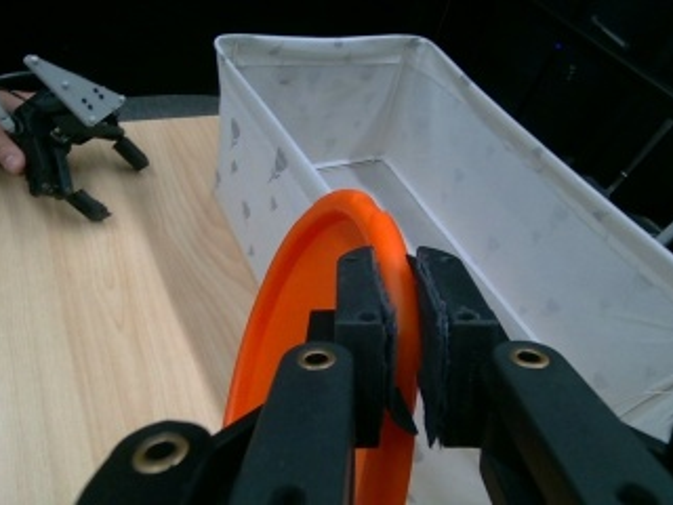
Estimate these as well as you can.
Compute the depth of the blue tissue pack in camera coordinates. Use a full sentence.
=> I can't find the blue tissue pack in this picture.
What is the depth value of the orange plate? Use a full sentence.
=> From the look of it, the orange plate is 22.3 cm from the camera.
